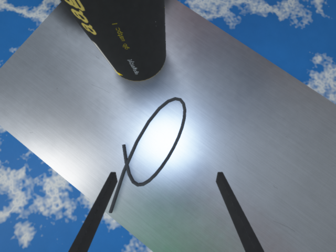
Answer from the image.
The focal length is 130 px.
In this image, the can sits on the gripper's left.
Along the tool axis, the can sits beyond the tool tip by 1.1 centimeters.
To point straight at the can, the robot's hand shifts in its camera picture up.
